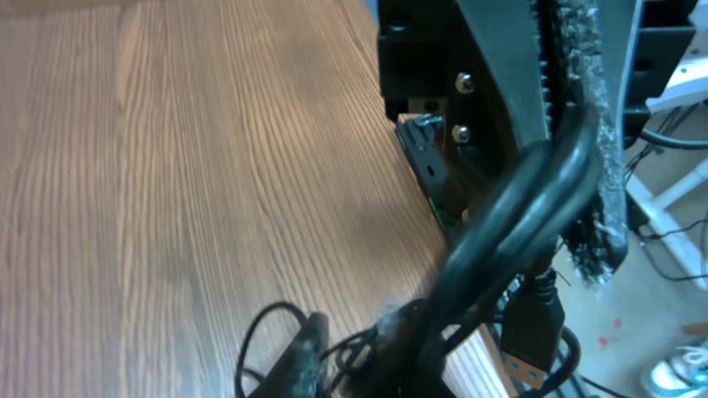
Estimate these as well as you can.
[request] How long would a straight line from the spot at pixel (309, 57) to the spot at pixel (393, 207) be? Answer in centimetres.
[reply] 30.3cm
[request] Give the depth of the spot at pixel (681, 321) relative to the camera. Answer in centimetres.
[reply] 128.3cm
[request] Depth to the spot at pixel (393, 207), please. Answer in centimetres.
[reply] 48.7cm
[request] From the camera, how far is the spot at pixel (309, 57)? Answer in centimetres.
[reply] 62.5cm
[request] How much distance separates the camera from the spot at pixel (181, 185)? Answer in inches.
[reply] 19.3in
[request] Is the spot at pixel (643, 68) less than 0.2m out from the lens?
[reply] yep
